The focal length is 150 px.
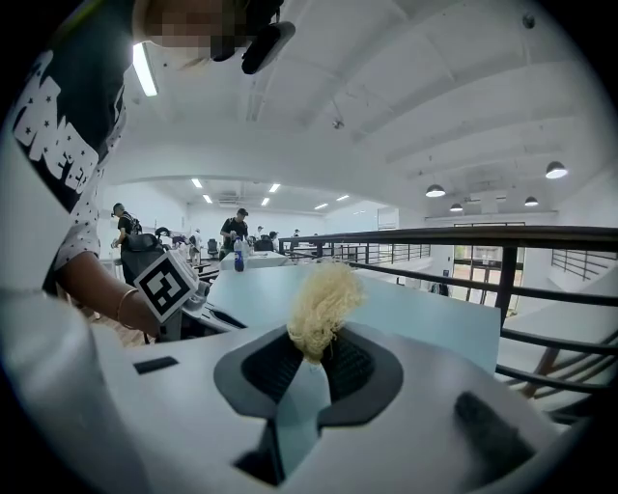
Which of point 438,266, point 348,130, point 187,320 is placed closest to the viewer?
point 187,320

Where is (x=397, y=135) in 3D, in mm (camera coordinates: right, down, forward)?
(2196, -2893, 2974)

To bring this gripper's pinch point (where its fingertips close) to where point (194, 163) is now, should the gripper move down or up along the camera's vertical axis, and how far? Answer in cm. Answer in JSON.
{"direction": "up", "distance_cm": 156.6}

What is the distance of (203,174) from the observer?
214.5 centimetres

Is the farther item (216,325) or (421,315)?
(421,315)

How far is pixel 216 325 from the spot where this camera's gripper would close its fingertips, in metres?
0.15

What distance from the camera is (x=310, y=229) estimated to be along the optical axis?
6.43 metres

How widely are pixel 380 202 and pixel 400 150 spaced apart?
68.50 inches

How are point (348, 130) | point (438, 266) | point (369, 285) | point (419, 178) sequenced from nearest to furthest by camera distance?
point (369, 285) < point (348, 130) < point (419, 178) < point (438, 266)

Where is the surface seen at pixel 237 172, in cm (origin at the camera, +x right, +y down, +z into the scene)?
(-148.5, -140.9, 244.0)

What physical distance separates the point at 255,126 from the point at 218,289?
326.7 cm

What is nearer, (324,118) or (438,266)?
(324,118)

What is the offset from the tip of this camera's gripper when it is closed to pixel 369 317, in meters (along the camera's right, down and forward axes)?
(0.173, 0.166, 0.287)

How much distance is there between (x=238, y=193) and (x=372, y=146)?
5.27 m

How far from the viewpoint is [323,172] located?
3306mm

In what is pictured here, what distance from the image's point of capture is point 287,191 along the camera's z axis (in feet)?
18.27

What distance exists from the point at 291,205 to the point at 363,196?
313.3 cm

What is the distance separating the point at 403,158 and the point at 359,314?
16.965 ft

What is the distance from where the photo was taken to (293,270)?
1.06 meters

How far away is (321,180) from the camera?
332.1cm

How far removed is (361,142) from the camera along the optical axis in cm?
344.3

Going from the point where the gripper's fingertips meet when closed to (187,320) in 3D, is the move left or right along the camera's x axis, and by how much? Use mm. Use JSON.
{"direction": "left", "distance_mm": 163}

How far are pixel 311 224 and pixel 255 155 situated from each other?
4082mm

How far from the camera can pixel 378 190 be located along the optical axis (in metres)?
4.23

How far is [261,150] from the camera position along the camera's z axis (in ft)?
8.40

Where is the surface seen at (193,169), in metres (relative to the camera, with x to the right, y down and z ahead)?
(-2.220, -1.400, 2.041)
